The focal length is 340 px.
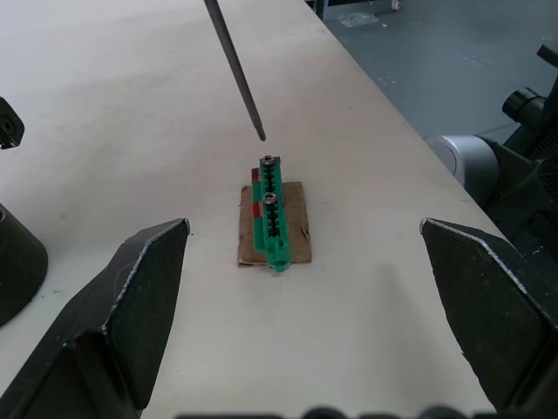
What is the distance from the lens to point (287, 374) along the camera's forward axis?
0.338 ft

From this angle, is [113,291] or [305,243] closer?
[113,291]

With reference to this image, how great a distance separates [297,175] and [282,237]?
47mm

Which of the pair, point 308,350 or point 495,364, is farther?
point 308,350

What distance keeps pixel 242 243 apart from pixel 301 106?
96 mm

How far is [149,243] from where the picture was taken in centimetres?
7.6

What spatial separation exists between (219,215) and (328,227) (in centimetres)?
4.6

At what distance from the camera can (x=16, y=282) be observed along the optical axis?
0.394ft

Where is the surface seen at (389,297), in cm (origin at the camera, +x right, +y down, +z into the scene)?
(3.8, 3.0, 11.5)

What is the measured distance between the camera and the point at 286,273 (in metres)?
0.12

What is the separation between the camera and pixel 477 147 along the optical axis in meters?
0.32

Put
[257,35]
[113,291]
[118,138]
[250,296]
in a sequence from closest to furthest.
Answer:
[113,291], [250,296], [118,138], [257,35]

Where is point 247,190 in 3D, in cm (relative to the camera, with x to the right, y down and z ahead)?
(-1.4, -0.8, 15.2)

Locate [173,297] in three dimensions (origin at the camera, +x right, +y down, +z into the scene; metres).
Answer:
(-0.027, 0.023, 0.089)

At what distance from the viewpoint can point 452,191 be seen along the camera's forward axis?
14.3cm

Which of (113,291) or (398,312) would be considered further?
(398,312)

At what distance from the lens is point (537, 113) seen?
16.77 inches

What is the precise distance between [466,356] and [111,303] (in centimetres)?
7.8

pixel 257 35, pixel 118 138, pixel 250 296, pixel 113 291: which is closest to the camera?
pixel 113 291

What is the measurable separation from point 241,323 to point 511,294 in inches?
3.10

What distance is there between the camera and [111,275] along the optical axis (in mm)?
66

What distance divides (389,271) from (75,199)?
0.14 m

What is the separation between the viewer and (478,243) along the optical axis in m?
0.07
